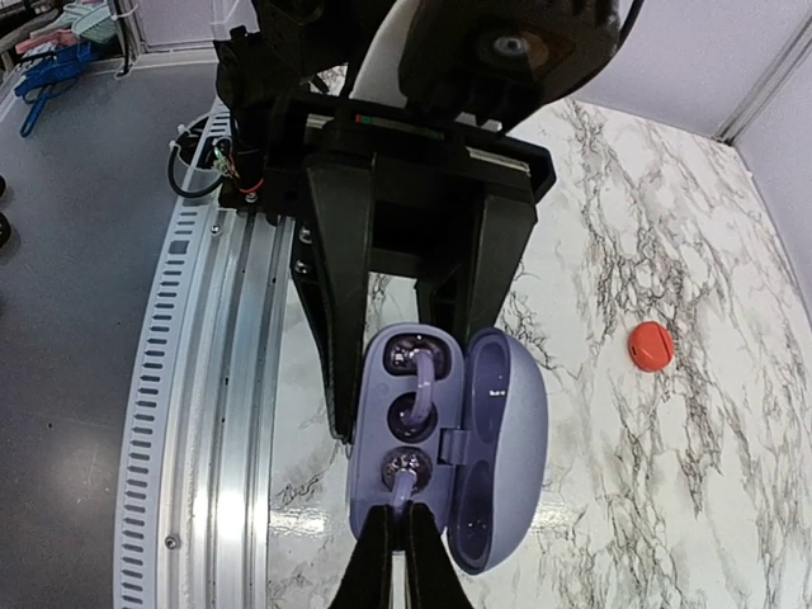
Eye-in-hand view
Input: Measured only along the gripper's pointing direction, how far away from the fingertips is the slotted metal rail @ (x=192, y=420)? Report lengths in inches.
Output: 7.0in ahead.
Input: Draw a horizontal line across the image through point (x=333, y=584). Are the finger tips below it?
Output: No.
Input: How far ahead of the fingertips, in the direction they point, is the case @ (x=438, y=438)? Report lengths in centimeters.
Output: 2.1cm in the pointing direction.
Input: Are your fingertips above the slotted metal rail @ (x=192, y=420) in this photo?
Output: No.
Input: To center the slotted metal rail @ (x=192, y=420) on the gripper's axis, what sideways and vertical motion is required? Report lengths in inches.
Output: Go 6.3in left and 5.2in down.
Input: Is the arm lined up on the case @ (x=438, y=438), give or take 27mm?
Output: Yes.
